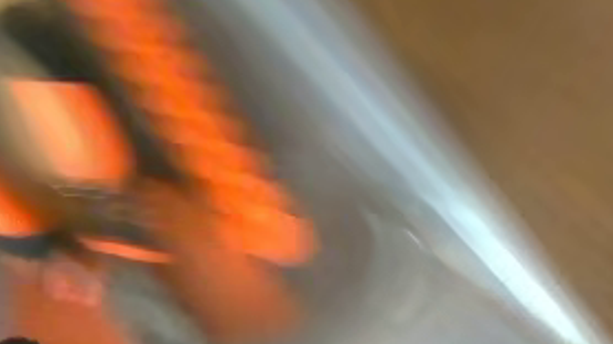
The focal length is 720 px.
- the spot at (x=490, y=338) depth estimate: 30.3 cm
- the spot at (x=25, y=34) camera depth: 23.6 cm
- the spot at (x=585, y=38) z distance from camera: 28.3 cm
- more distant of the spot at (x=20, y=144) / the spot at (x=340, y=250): The spot at (x=340, y=250)
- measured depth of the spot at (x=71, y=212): 24.3 cm
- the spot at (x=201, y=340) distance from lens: 27.2 cm
